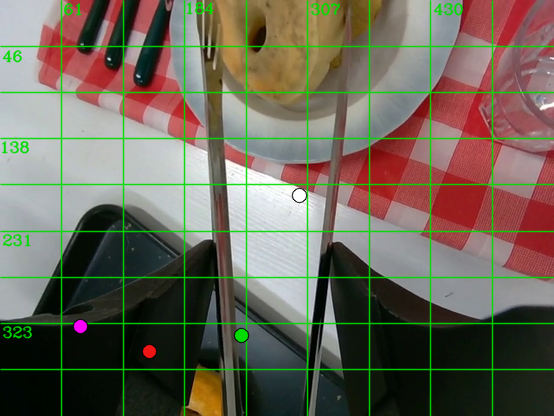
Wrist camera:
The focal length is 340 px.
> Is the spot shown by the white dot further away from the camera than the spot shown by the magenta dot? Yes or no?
yes
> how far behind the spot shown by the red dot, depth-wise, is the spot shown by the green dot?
22.1cm
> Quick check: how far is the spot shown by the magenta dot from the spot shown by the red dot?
2.8cm
